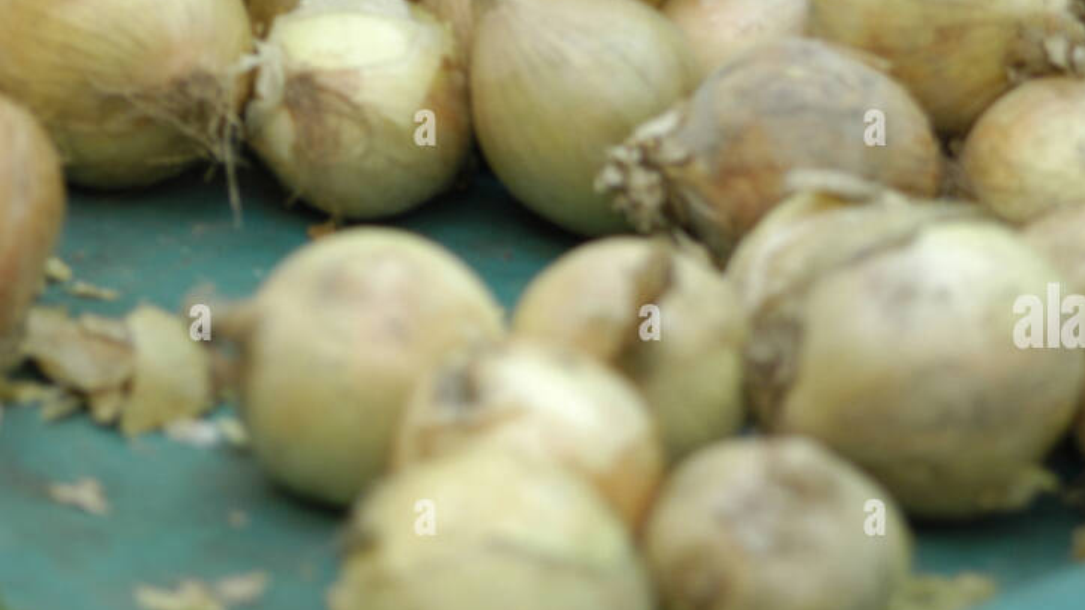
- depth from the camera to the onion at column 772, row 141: 80.8 cm
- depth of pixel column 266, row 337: 73.4 cm
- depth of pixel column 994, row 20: 84.4 cm
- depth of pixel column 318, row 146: 85.3 cm
